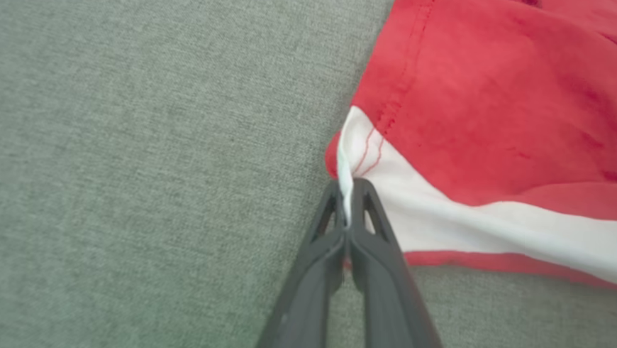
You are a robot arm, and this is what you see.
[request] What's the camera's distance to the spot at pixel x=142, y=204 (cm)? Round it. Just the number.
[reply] 12
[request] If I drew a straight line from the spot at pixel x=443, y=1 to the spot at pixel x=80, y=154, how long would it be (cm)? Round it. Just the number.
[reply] 18
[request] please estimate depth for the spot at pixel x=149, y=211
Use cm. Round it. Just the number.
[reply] 12
